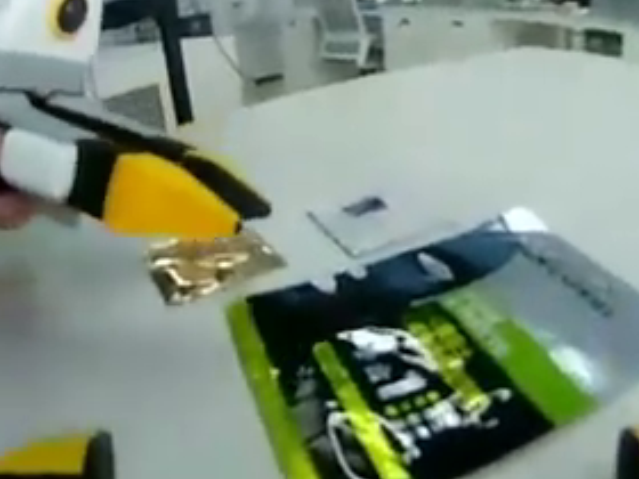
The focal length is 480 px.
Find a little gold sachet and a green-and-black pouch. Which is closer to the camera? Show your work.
Little gold sachet: at (206, 265), depth ≈ 23.9 cm
Green-and-black pouch: at (430, 366), depth ≈ 16.6 cm
Comparison: 16.6 < 23.9
Answer: green-and-black pouch
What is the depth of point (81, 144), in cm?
16.0
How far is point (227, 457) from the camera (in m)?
0.14
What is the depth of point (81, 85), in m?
0.21
